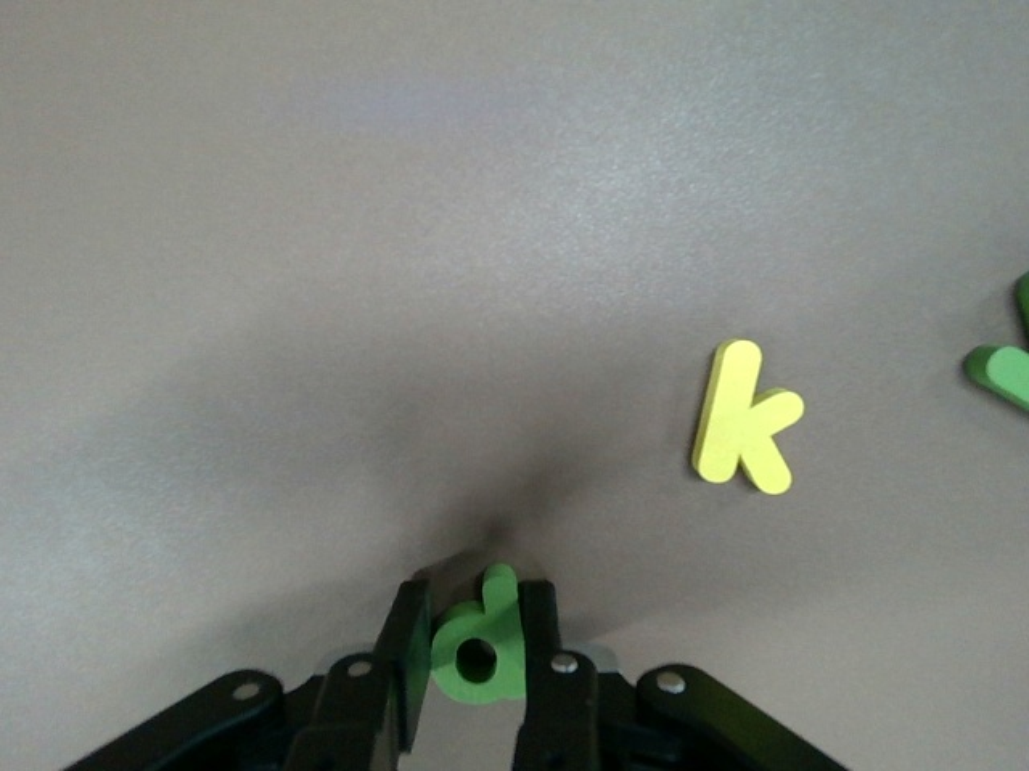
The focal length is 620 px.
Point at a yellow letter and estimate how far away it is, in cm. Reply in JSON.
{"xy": [742, 421], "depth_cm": 14.2}
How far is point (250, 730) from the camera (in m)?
0.103
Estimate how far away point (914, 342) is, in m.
0.145
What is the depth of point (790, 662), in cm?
15.6
